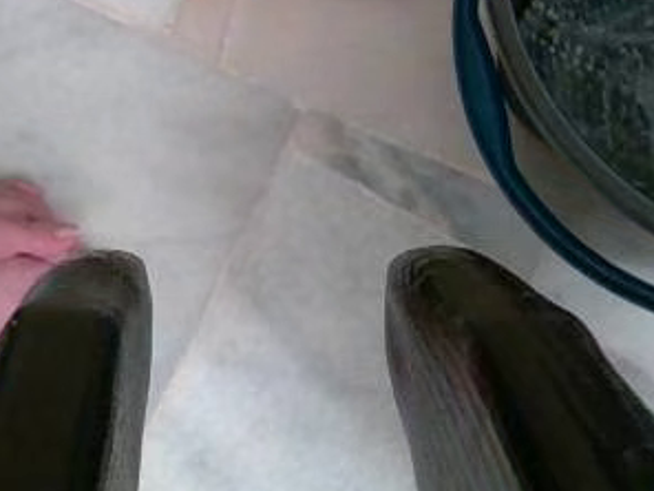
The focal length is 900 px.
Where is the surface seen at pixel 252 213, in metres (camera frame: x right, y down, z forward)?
(-0.054, -0.024, 0.648)

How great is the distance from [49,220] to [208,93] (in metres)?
0.150

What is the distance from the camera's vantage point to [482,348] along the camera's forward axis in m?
0.074

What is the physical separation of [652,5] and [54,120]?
422 millimetres

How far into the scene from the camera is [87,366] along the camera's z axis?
70 millimetres

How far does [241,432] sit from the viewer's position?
2.076ft

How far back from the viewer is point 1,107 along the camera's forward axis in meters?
0.672

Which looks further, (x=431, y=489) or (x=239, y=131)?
(x=239, y=131)

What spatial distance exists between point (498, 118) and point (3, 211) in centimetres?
35.9

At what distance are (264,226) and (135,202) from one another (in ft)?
0.320

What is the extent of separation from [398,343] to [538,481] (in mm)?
39

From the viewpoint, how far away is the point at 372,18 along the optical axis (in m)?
0.654

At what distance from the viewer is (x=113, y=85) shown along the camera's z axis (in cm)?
66.5

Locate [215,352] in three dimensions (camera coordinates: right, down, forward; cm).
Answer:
(-8.0, 7.6, 64.0)

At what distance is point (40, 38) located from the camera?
673 millimetres

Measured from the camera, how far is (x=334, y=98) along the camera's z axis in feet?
2.137

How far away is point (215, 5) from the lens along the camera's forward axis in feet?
2.177

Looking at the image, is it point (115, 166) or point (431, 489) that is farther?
point (115, 166)

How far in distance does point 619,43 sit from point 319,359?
0.284 m

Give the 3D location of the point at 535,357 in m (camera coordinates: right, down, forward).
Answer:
(0.016, 0.009, 0.073)
